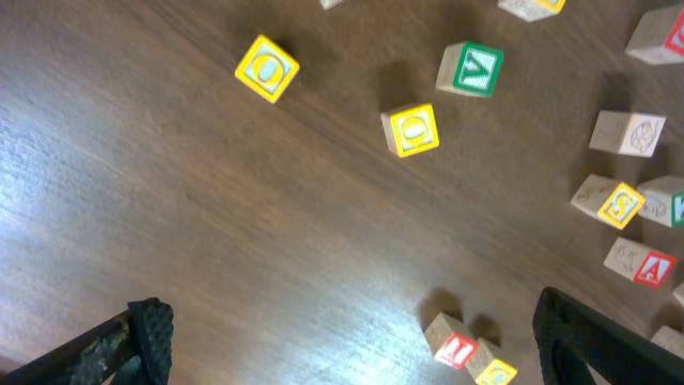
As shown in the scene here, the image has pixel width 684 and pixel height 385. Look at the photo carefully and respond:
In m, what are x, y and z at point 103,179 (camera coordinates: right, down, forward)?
(-0.178, -0.010, 0.255)

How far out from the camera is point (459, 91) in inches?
9.65

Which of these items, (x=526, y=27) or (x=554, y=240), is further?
(x=554, y=240)

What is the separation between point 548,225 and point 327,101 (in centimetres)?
22.7

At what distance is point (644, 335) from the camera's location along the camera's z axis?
0.364 metres

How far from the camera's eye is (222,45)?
0.785 ft

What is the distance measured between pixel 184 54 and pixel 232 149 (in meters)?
0.072

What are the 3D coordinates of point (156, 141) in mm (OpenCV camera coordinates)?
(-136, -37, 252)

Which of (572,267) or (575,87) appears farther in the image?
(572,267)

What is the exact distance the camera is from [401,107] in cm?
25.6

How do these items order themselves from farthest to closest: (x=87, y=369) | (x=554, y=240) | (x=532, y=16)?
(x=554, y=240) > (x=532, y=16) > (x=87, y=369)

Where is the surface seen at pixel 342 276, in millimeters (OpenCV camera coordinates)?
(-1, 73, 302)

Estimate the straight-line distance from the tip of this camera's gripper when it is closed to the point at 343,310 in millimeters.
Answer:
228

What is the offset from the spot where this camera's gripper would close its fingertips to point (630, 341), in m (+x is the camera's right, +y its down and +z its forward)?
(0.056, -0.005, -0.030)

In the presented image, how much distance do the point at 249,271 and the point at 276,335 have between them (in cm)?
6.9

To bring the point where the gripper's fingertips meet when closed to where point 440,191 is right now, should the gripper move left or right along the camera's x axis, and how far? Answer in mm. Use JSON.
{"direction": "right", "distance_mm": 83}

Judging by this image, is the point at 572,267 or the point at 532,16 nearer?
the point at 532,16

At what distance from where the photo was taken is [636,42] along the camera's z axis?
266mm

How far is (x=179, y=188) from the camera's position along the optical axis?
0.865 ft

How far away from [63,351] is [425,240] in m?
0.267

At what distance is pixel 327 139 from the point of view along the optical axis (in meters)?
0.266

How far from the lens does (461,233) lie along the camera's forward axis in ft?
0.995

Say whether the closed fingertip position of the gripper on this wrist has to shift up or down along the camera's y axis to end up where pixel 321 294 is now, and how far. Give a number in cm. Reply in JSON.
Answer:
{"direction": "down", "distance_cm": 5.6}

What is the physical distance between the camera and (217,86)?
0.246 meters

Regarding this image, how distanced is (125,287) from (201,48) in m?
0.199

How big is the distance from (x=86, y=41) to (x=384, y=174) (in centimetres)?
22.8

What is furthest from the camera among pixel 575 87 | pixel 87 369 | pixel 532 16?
pixel 575 87
